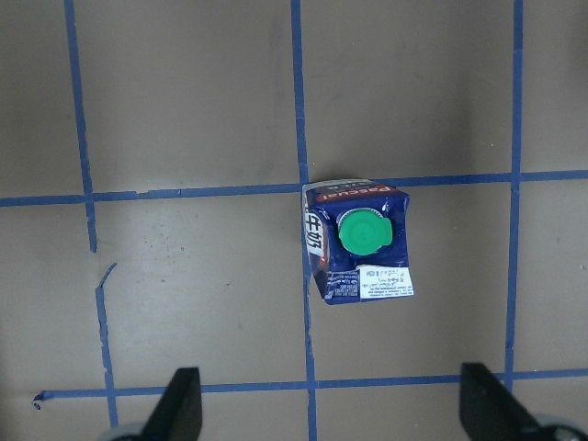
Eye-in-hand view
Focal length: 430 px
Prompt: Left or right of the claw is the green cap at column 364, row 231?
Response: right

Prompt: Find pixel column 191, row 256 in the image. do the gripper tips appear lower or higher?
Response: lower

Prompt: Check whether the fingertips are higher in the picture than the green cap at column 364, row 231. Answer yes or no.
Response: no

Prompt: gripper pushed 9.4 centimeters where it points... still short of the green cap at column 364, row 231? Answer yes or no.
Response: yes

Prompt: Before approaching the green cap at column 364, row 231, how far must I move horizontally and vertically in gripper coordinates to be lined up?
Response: right 3.4 centimeters, up 3.5 centimeters

